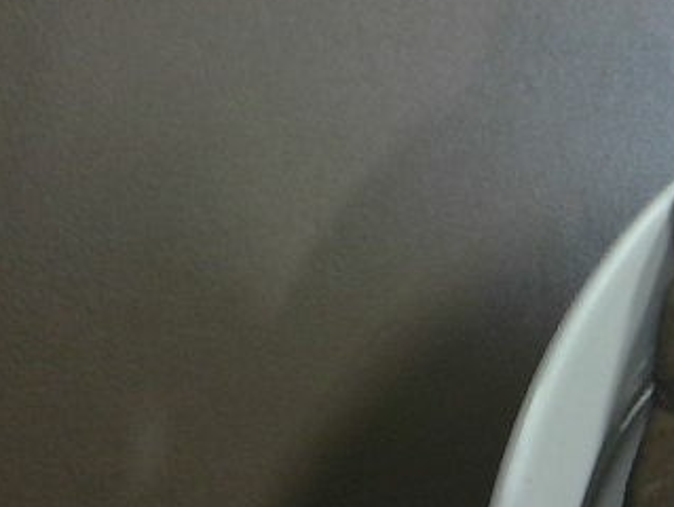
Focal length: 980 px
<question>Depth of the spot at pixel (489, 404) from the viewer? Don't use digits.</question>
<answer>Eighteen centimetres.</answer>
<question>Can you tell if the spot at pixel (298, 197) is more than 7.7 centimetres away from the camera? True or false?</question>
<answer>True.</answer>
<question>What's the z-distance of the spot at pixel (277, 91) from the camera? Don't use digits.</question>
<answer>Sixteen centimetres.</answer>
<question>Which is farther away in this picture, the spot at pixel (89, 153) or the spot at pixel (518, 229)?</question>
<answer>The spot at pixel (518, 229).</answer>
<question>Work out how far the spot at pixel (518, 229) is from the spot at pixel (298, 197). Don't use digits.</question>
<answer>Five centimetres.</answer>
